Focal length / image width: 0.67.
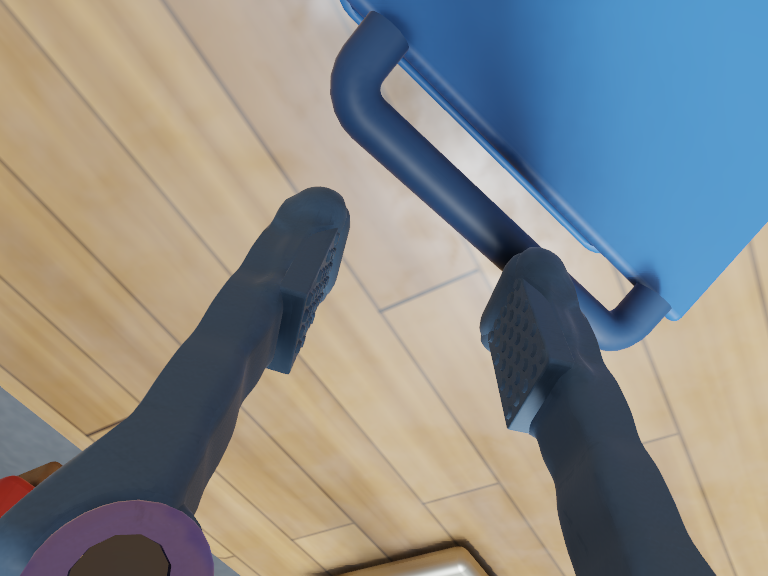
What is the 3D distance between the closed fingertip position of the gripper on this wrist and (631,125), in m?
0.072

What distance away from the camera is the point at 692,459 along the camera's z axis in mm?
339

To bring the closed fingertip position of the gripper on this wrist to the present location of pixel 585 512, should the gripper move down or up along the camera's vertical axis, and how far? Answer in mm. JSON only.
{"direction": "down", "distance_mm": 42}

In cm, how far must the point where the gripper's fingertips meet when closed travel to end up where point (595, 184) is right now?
5.7

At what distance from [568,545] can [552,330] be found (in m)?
0.040

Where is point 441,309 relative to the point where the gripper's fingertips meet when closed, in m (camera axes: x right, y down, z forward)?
(0.023, 0.017, 0.151)

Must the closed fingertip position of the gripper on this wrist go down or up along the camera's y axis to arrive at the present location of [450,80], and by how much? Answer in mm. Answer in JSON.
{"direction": "up", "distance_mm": 47}

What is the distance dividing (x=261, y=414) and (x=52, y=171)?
18.5 centimetres

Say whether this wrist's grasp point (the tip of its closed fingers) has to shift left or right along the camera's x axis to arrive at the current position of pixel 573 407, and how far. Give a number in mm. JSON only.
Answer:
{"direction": "right", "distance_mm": 26}

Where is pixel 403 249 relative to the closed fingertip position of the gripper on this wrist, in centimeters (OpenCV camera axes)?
(0.1, -1.5, 13.2)

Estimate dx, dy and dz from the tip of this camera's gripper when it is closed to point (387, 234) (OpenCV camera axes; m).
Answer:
(-0.007, -0.022, 0.128)

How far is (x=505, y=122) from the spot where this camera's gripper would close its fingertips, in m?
0.045

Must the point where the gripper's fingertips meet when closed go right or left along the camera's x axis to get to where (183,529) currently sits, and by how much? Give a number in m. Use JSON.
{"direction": "left", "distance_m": 0.031}

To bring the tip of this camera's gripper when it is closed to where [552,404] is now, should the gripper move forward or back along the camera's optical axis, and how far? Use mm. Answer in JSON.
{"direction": "back", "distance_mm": 31}

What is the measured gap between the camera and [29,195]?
26.5 centimetres

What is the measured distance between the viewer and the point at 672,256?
15.8 centimetres

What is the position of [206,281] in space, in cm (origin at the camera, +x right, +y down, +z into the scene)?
(-9.7, -0.4, 28.7)

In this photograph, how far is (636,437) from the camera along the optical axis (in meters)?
0.093

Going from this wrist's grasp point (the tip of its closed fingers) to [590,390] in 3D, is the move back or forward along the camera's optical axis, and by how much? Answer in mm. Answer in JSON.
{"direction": "back", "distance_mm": 37}

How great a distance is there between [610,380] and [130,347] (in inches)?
11.59
